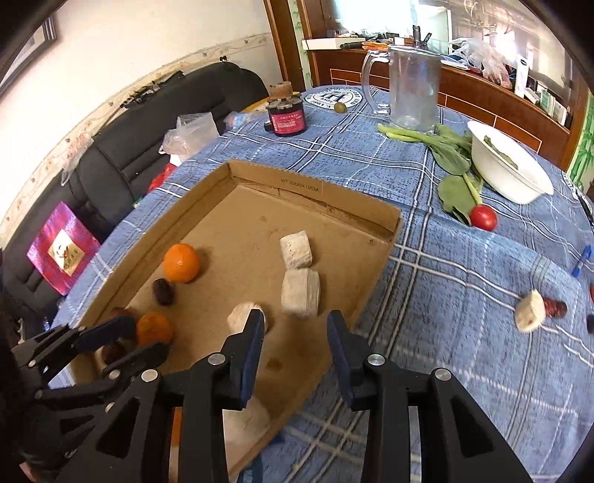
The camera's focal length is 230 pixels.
1. Which lies at the greater depth: the surface at (325, 357) or the surface at (428, 235)?
(a) the surface at (428, 235) (b) the surface at (325, 357)
a
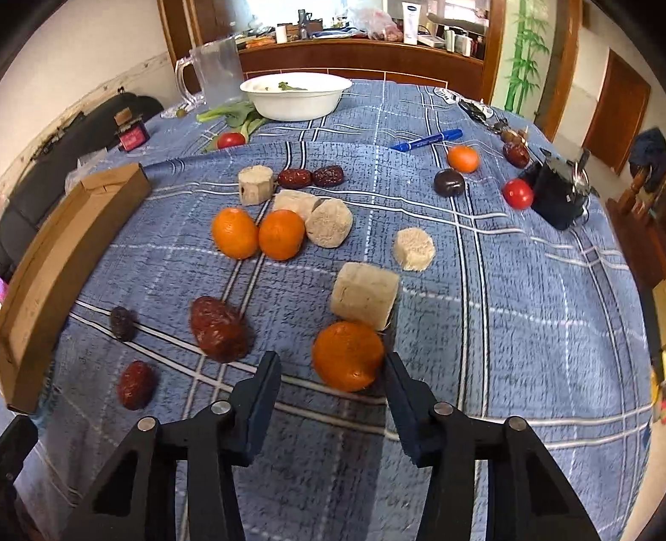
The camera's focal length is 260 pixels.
2. Which lies at the greater depth: the surface at (447, 432) or the surface at (379, 347)?
(a) the surface at (447, 432) (b) the surface at (379, 347)
b
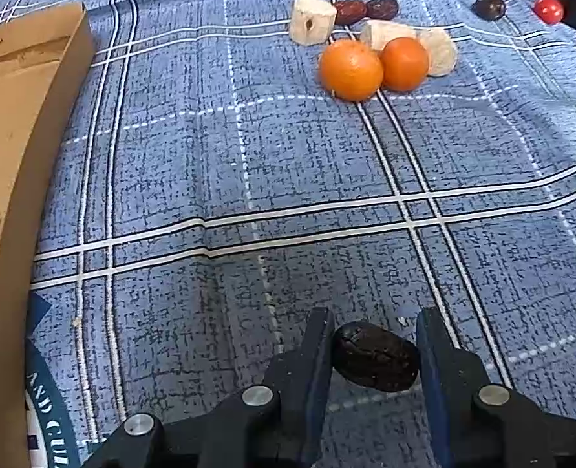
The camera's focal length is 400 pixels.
3. Which lies at the greater depth: the surface at (225, 108) or the surface at (437, 267)?
(a) the surface at (225, 108) (b) the surface at (437, 267)
a
